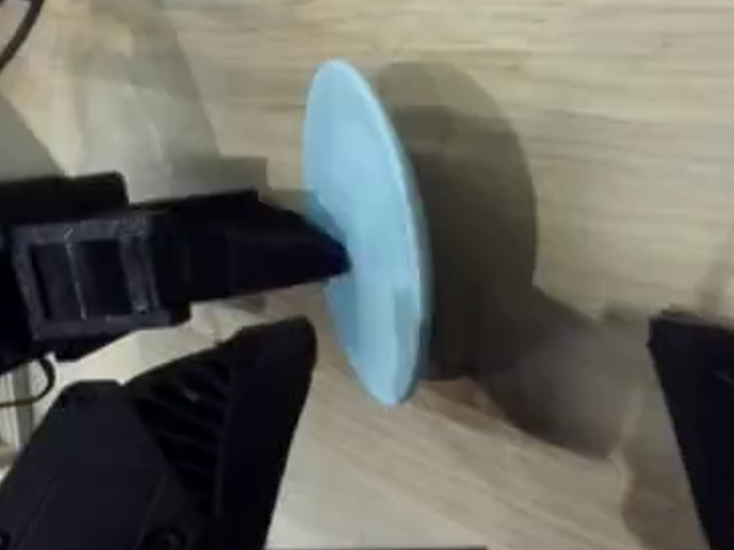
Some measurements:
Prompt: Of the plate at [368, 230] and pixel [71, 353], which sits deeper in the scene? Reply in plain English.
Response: Seen from the camera, of the plate at [368, 230] and pixel [71, 353] the further one is pixel [71, 353].

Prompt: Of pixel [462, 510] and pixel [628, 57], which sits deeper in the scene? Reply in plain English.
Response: Seen from the camera, of pixel [462, 510] and pixel [628, 57] the further one is pixel [462, 510].

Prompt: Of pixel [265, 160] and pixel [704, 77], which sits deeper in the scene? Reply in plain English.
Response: Seen from the camera, of pixel [265, 160] and pixel [704, 77] the further one is pixel [265, 160].

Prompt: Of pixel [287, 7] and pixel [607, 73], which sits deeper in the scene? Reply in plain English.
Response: Seen from the camera, of pixel [287, 7] and pixel [607, 73] the further one is pixel [287, 7].

